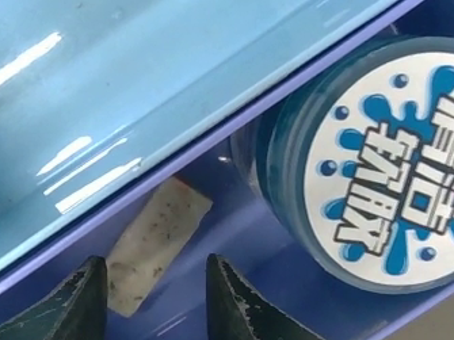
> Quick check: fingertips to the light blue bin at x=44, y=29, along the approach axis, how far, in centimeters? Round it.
8 centimeters.
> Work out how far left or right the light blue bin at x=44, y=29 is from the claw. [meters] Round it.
Left 0.04 meters.
